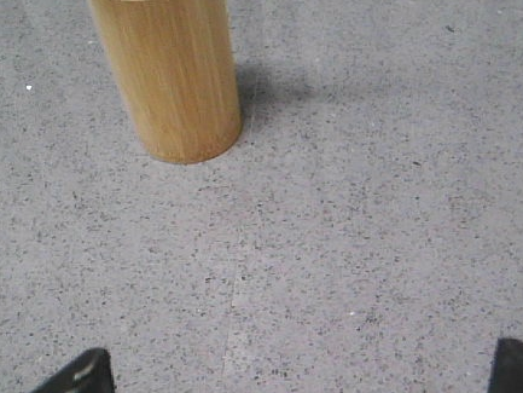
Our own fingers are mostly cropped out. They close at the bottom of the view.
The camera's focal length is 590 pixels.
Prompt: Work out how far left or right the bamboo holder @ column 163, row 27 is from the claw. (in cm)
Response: Best guess: 8.5 cm to the left.

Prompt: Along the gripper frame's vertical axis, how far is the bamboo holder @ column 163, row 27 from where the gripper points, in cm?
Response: Around 5.7 cm up, I think.

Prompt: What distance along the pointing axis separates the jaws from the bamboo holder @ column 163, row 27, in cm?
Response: It's 26.8 cm.

